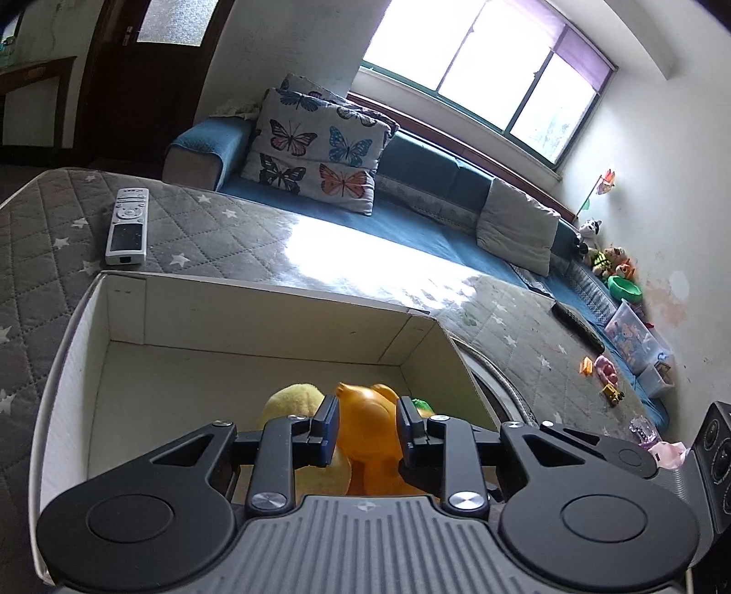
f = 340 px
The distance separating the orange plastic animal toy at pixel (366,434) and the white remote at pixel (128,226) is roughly 312 mm.
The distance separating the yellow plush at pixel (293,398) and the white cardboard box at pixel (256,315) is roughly 74 mm.
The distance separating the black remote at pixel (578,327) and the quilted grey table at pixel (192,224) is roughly 706 mm.
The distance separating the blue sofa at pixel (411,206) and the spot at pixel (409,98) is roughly 926 mm.
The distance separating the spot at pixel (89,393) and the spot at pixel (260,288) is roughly 132 mm.
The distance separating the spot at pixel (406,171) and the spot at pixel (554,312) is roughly 1252 mm.
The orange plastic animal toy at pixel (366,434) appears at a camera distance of 170 mm.
